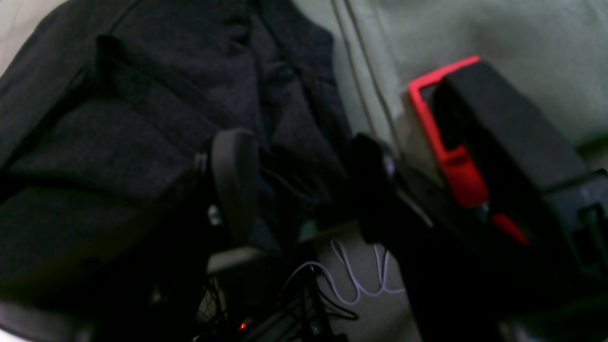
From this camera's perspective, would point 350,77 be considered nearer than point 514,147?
No

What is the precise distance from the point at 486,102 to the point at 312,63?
0.269ft

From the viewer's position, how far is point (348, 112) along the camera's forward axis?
4.93 inches

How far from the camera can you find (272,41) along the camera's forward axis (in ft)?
0.471

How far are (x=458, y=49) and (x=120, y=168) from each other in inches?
7.43

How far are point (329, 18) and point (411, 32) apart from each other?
44mm

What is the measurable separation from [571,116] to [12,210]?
327 mm

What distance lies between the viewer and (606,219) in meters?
0.057

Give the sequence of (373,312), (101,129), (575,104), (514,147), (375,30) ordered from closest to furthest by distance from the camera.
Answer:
(514,147)
(575,104)
(375,30)
(101,129)
(373,312)

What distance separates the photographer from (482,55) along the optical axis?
0.113 meters

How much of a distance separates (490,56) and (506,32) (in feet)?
0.043

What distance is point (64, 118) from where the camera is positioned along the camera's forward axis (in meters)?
0.174

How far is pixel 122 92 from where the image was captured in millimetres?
161

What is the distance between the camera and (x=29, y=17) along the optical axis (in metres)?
0.271

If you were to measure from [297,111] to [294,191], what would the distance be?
0.122 ft

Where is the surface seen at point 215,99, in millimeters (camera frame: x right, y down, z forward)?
(-48, -39, 140)

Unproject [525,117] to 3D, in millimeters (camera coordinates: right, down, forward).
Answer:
(61, -15, 72)

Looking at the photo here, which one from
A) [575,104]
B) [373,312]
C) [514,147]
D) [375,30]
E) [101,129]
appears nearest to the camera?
[514,147]

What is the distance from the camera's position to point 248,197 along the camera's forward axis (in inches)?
3.64

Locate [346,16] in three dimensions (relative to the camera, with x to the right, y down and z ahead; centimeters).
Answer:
(2.2, -8.2, 13.8)

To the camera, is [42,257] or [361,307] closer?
[42,257]

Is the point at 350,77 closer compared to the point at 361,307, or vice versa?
the point at 350,77

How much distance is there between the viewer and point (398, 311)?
32.83 inches
